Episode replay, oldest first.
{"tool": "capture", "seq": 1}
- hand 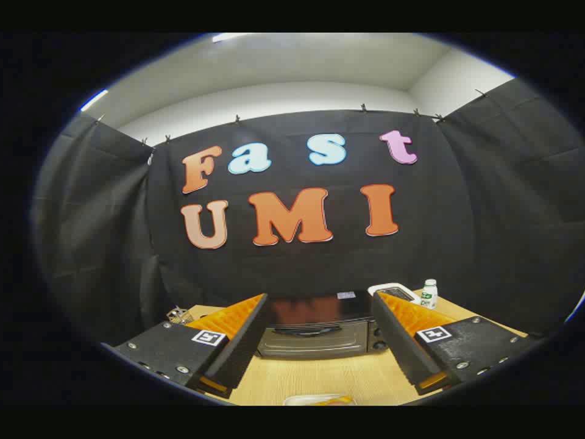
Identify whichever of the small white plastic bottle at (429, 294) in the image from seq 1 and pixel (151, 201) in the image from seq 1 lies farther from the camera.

pixel (151, 201) in the image from seq 1

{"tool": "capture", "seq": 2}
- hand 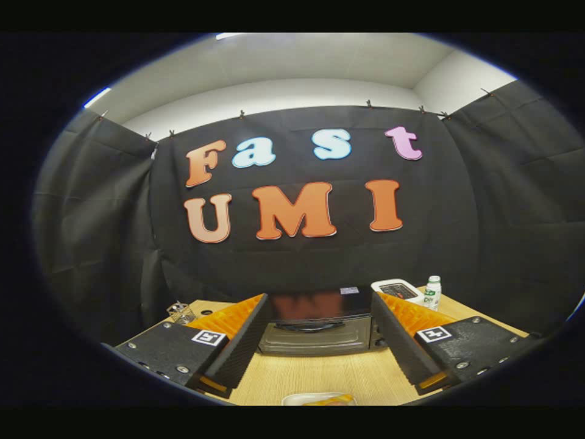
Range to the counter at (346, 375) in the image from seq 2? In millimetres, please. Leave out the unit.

318

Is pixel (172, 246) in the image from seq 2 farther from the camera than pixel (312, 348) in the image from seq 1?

Yes.

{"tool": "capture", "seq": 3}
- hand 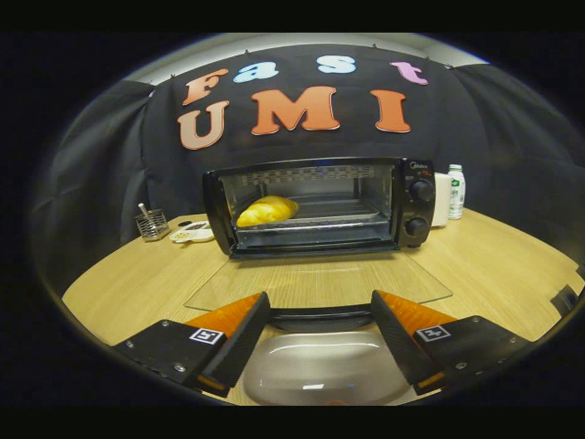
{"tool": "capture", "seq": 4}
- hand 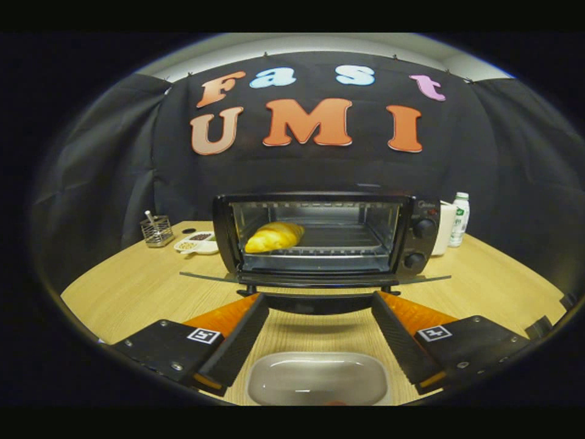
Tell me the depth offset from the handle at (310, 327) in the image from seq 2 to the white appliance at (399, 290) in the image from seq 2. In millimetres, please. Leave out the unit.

141

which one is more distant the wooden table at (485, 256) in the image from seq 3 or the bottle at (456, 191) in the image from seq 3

bottle

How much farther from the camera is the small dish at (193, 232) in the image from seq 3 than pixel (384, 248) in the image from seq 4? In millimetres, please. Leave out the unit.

209

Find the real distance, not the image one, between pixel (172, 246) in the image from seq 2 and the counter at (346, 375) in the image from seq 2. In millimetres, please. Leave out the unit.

1117

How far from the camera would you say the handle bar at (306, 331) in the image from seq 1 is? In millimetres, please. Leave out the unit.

398

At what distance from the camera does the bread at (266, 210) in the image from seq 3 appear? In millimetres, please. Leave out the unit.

306

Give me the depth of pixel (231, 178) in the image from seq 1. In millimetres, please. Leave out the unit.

998

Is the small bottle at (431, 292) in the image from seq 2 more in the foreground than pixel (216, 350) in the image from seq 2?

No.

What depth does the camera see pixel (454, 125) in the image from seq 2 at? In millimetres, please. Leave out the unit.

784

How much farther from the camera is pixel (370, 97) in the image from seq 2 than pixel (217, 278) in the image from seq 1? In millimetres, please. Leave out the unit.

307

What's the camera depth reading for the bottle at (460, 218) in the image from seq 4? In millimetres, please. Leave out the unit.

404

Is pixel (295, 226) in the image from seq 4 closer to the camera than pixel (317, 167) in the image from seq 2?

Yes.

